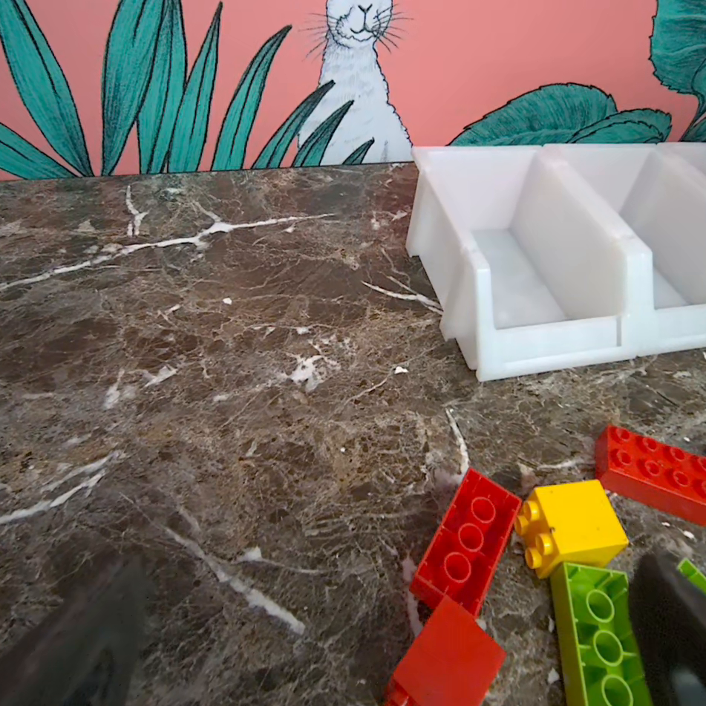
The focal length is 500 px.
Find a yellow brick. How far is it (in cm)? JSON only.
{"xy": [566, 523], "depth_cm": 25.4}
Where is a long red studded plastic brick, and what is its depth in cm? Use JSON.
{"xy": [665, 476], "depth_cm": 29.7}
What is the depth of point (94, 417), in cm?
29.2
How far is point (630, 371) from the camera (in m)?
0.373
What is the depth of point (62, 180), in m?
0.441
